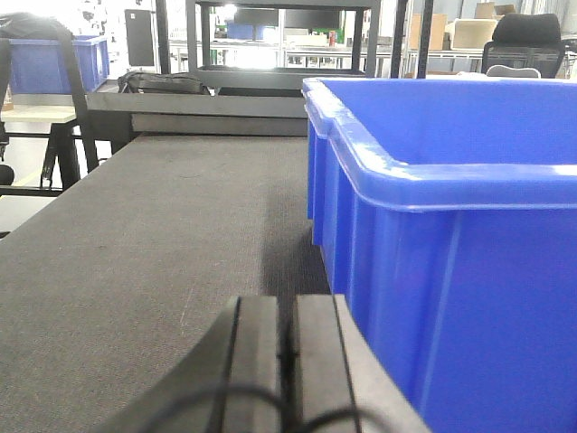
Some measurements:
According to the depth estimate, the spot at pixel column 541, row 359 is 24.6 centimetres from the camera.
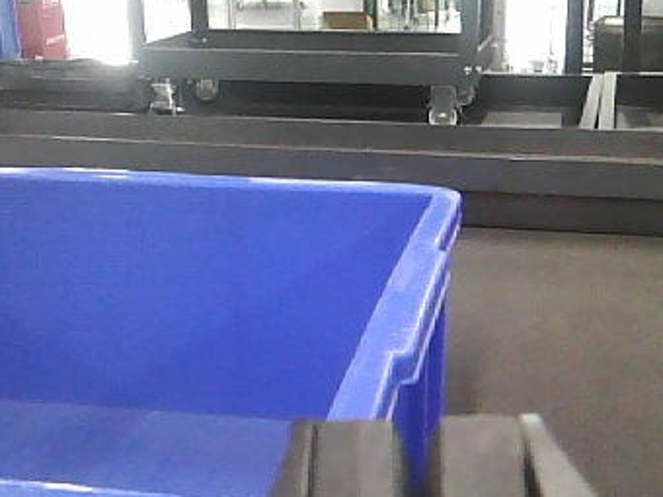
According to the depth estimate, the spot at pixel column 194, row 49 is 185.1 centimetres from the camera.
